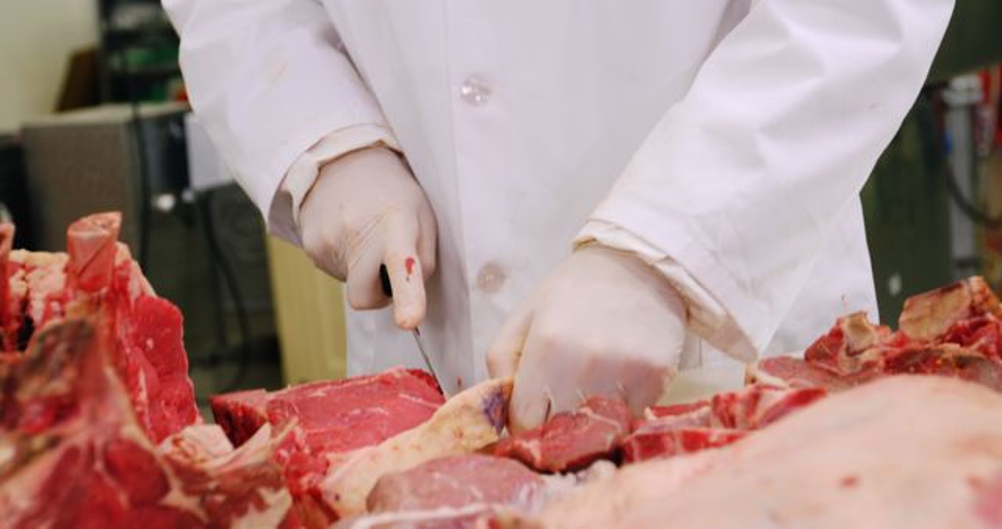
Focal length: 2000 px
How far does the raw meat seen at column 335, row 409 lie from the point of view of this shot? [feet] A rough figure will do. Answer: 4 feet.
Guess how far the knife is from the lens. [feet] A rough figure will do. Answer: 5 feet.
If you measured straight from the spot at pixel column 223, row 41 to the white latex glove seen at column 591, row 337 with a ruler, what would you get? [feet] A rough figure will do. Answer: 2 feet.
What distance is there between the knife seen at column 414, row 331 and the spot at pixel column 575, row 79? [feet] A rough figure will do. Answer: 1 foot.
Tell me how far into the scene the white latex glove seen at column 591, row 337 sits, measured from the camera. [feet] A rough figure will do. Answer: 5 feet.
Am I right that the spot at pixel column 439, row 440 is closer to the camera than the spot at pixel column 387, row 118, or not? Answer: Yep.
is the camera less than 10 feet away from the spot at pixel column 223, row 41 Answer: Yep.
